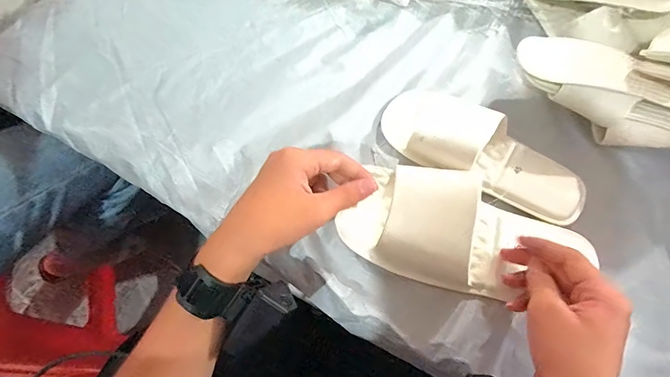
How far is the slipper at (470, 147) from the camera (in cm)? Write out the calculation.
Opposite edges: (386, 105), (584, 194)
Physical size across the line of sight: about 24.2 cm
Size in pixels = sqrt((584 - 386)^2 + (194 - 105)^2) = 217 px
Focal length: about 380 px
Distance from the camera = focal length * physical size / size in pixels = 380 * 24.2 / 217 = 42.4 cm
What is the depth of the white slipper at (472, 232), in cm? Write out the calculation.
Opposite edges: (365, 201), (599, 267)
Physical size across the line of sight: about 23.8 cm
Size in pixels = sqrt((599 - 365)^2 + (267 - 201)^2) = 243 px
Distance from the camera = focal length * physical size / size in pixels = 380 * 23.8 / 243 = 37.2 cm
